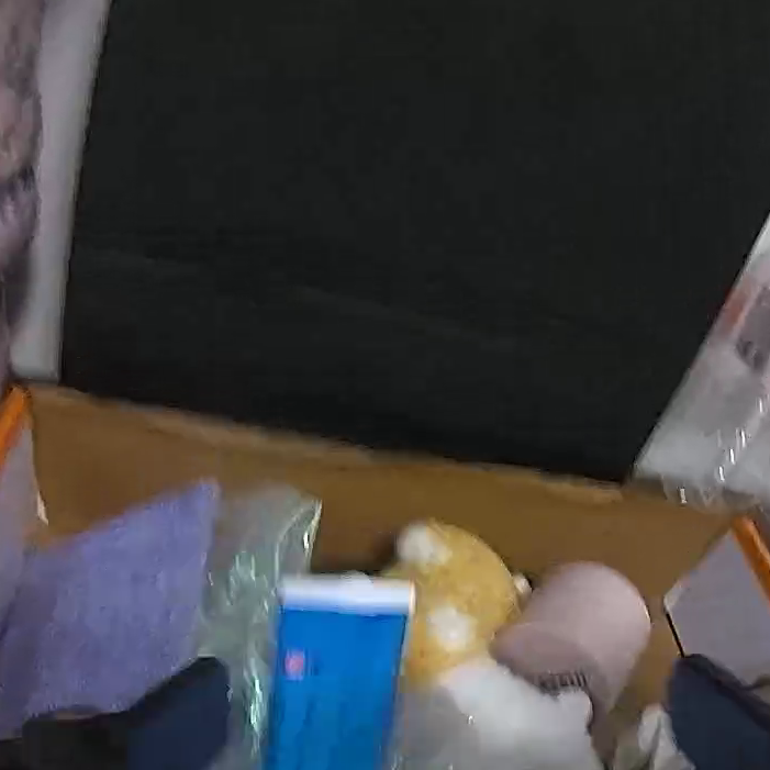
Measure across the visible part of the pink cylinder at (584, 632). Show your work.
Real size: about 5.3 cm
Endpoints: (527, 600), (638, 662)
Size in pixels = sqrt((638 - 527)^2 + (662 - 600)^2) = 127 px
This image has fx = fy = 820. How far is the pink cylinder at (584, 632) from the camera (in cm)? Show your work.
Depth = focal length * real size / size in pixels = 820 * 5.3 / 127 = 34.2 cm
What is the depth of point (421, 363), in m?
0.328
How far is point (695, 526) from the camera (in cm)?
38.6
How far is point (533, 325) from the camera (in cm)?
32.1
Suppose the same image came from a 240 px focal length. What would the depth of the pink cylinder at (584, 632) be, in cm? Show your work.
Depth = focal length * real size / size in pixels = 240 * 5.3 / 127 = 10.0 cm
